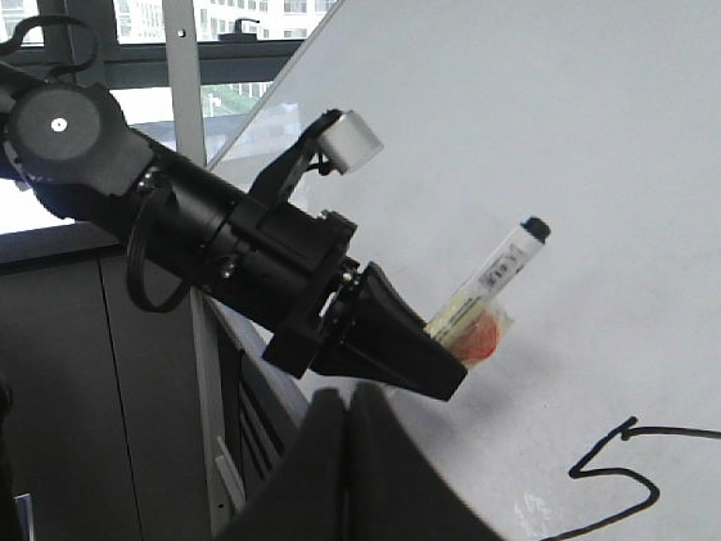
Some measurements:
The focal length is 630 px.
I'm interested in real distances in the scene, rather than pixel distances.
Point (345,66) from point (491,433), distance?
about 49.5 centimetres
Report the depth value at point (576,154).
about 43.4 centimetres
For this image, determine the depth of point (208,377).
about 100.9 centimetres
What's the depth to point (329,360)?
about 32.9 centimetres
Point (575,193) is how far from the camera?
about 42.0 centimetres
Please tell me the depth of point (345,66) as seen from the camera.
about 72.8 centimetres
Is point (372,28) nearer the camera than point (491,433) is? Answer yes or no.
no
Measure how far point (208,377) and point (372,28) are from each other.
about 59.0 centimetres
